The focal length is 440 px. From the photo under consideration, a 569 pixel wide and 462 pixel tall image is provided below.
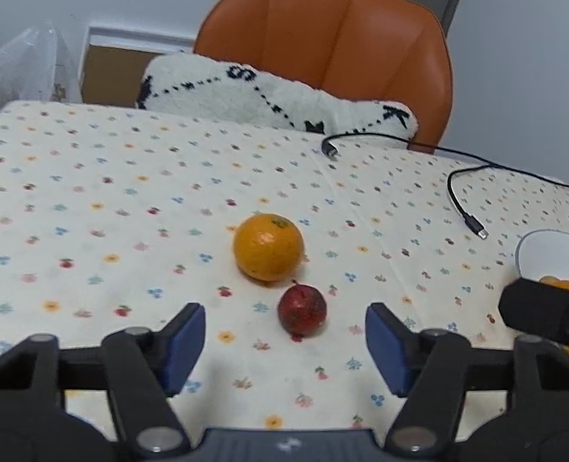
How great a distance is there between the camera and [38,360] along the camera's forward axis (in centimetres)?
8.0

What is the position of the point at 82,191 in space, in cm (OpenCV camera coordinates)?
(-13.3, -2.5, 26.5)

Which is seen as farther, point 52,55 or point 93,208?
point 52,55

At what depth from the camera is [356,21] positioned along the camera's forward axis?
2.448 ft

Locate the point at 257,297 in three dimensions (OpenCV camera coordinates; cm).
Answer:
(-1.5, 3.6, 23.4)

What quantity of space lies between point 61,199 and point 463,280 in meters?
0.279

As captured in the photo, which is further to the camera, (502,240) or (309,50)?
(309,50)

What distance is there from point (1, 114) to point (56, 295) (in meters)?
0.223

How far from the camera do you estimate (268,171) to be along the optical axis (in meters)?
0.350

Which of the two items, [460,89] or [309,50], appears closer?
[309,50]

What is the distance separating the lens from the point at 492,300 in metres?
0.282

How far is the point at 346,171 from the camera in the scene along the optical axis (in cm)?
38.7

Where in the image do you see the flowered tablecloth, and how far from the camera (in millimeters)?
(71, 192), 260 millimeters

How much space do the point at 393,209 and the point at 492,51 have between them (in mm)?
1302

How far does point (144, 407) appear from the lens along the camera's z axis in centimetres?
7.0

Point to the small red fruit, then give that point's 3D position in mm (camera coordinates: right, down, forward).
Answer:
(302, 310), at (9, 39, 212)

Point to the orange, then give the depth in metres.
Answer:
[268,246], 0.229 metres

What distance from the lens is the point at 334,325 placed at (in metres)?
0.231

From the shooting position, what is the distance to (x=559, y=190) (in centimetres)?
52.0

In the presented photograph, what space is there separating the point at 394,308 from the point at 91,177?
218mm
